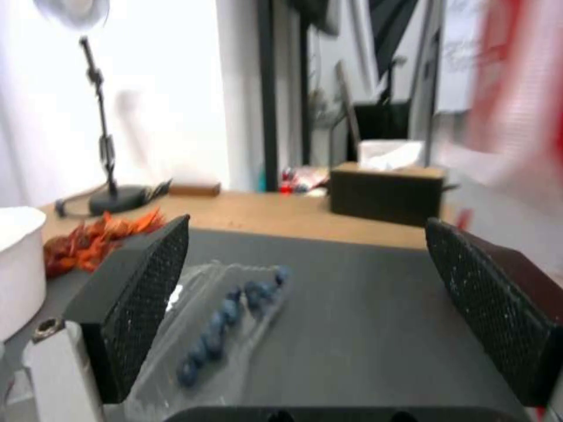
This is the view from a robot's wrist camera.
How far back from the lens is the spot at (0,183)?

I'd say 1038 mm.

Less than 200 mm between the lens and the spot at (482,129)? Answer yes or no.

No

The spot at (227,320) — depth?

The spot at (227,320) sits about 340 mm away.

is the spot at (92,334) further away than 100 mm from cam
Answer yes or no.

No

If I'm looking through this camera, how far away is the spot at (109,101)?

The camera is 893 mm from the spot at (109,101).

Give me the depth of the spot at (258,190).

It's about 1027 mm away.

Could you estimate how far the spot at (233,228) is from the camera?

599 mm or so.

how far away is the spot at (482,129) from the spot at (227,320)

About 311 mm.

